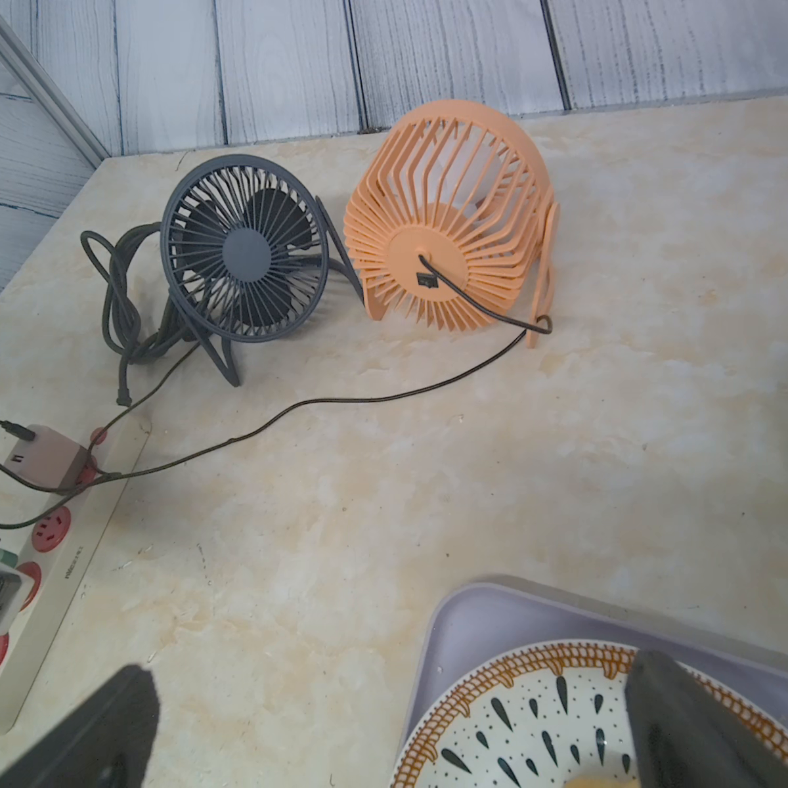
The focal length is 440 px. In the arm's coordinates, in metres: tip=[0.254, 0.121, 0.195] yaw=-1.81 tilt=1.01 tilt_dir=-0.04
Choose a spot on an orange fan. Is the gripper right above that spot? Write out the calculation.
Orange fan: at (448, 217)
Going straight down, the gripper lands at: (466, 687)
Gap right in the image ≈ 0.022 m (as if seen from straight overhead; perspective puts the point's pixel left of the landing spot)
Gap up in the image ≈ 0.249 m
Image right, in the arm's axes = (cos(yaw), sin(yaw)) = (cos(-1.81), sin(-1.81)) = (-0.237, -0.972)
Image up, in the arm's axes = (-sin(yaw), cos(yaw)) = (0.972, -0.237)
Move = gap right × image right + gap up × image up = 0.022 × (-0.237, -0.972) + 0.249 × (0.972, -0.237) = (0.237, -0.080) m
Target = tip + move = (0.254, 0.121) + (0.237, -0.080) = (0.491, 0.041) m
Length of the move = √(0.237² + (-0.080)²) = 0.250 m
Lined up (within 0.02 m)? 0.250 ≥ 0.02, so no
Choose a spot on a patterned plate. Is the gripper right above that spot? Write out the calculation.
Patterned plate: at (523, 723)
Going straight down, the gripper lands at: (466, 687)
Gap right in the image ≈ 0.024 m
Gap up in the image ≈ -0.015 m
Image right, in the arm's axes = (cos(yaw), sin(yaw)) = (cos(-1.81), sin(-1.81)) = (-0.237, -0.972)
Image up, in the arm's axes = (-sin(yaw), cos(yaw)) = (0.972, -0.237)
Move = gap right × image right + gap up × image up = 0.024 × (-0.237, -0.972) + (-0.015) × (0.972, -0.237) = (-0.020, -0.020) m
Target = tip + move = (0.254, 0.121) + (-0.020, -0.020) = (0.234, 0.101) m
Length of the move = √((-0.020)² + (-0.020)²) = 0.028 m
Lined up (within 0.02 m)? 0.028 ≥ 0.02, so no
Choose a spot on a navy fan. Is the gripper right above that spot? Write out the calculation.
Navy fan: at (243, 248)
Going straight down, the gripper lands at: (466, 687)
Gap right in the image ≈ -0.139 m
Gap up in the image ≈ 0.281 m
Image right, in the arm's axes = (cos(yaw), sin(yaw)) = (cos(-1.81), sin(-1.81)) = (-0.237, -0.972)
Image up, in the arm's axes = (-sin(yaw), cos(yaw)) = (0.972, -0.237)
Move = gap right × image right + gap up × image up = -0.139 × (-0.237, -0.972) + 0.281 × (0.972, -0.237) = (0.306, 0.069) m
Target = tip + move = (0.254, 0.121) + (0.306, 0.069) = (0.560, 0.190) m
Length of the move = √(0.306² + 0.069²) = 0.314 m
Lined up (within 0.02 m)? 0.314 ≥ 0.02, so no
